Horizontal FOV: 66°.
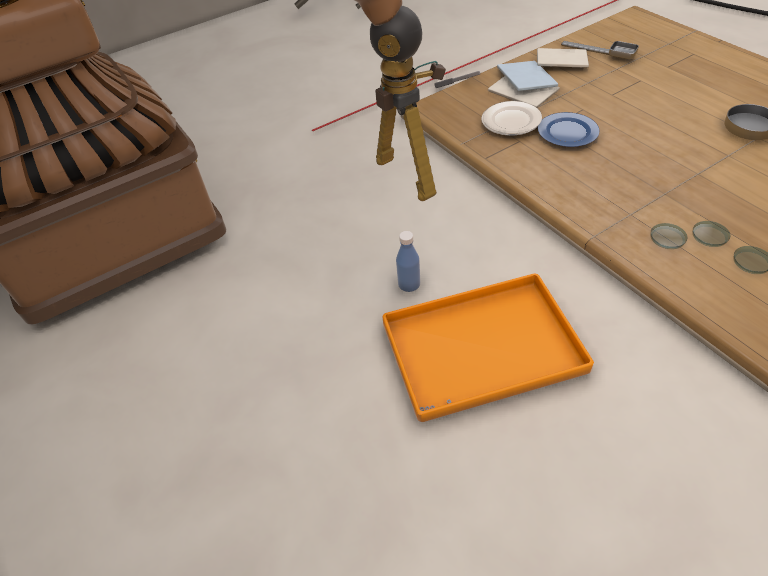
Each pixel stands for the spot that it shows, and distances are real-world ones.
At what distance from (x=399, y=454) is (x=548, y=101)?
135.6 centimetres

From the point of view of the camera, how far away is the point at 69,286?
1525mm

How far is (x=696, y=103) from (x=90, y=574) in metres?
2.13

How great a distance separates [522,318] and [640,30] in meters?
1.51

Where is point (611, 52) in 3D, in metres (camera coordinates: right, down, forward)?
(0.829, -0.858, 2.155)

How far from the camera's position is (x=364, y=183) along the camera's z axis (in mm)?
1880

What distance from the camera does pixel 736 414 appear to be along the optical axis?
4.153 ft

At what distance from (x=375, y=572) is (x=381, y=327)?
22.80 inches

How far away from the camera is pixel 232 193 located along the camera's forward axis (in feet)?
6.22

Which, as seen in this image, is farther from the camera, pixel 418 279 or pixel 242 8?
pixel 242 8

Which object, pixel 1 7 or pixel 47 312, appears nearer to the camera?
pixel 1 7

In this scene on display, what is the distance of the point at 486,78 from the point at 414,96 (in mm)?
1128

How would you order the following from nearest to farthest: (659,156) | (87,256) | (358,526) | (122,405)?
(358,526) → (122,405) → (87,256) → (659,156)

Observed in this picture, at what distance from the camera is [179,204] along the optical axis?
5.125 feet

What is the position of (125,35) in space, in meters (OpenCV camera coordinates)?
(-1.139, -1.112, 2.603)

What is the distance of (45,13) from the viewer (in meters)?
1.23

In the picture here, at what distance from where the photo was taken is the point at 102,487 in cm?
126.3

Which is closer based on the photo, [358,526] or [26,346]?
[358,526]

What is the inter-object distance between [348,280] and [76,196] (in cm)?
69.1

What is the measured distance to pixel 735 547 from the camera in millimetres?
1092

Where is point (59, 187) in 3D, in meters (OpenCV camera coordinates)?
(-0.748, -0.232, 1.362)

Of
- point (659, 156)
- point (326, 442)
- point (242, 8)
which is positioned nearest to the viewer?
point (326, 442)

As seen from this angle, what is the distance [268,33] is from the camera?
263.2cm
